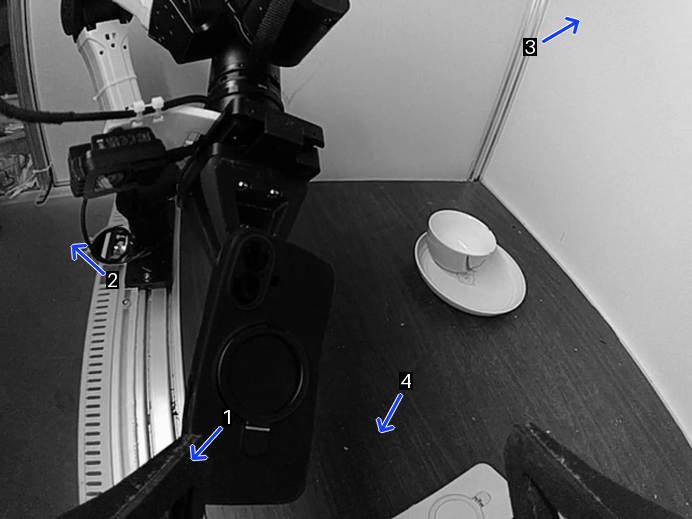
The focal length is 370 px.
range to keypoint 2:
466 mm.
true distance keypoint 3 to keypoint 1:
902 mm.
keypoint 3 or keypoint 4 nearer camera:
Keypoint 4.
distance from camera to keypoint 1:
87 mm.
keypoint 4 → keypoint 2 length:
523 mm.
